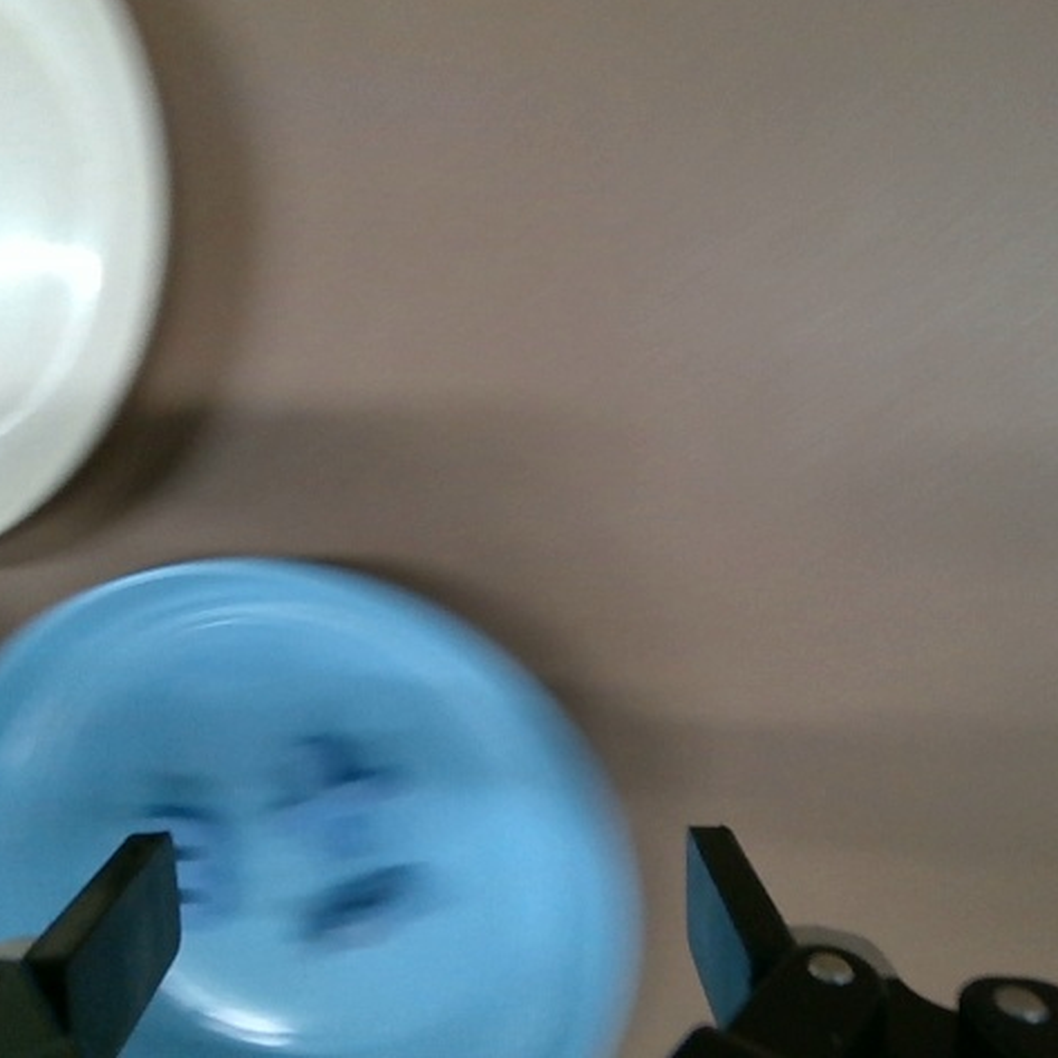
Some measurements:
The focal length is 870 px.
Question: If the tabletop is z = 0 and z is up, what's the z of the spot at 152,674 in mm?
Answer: around 16 millimeters

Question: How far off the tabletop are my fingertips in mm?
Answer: around 85 millimeters

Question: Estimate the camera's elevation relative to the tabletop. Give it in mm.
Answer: around 234 millimeters

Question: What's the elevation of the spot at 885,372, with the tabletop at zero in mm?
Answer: around 0 millimeters

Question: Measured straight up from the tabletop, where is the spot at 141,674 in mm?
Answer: around 16 millimeters

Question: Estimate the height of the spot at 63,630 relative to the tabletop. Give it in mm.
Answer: around 22 millimeters

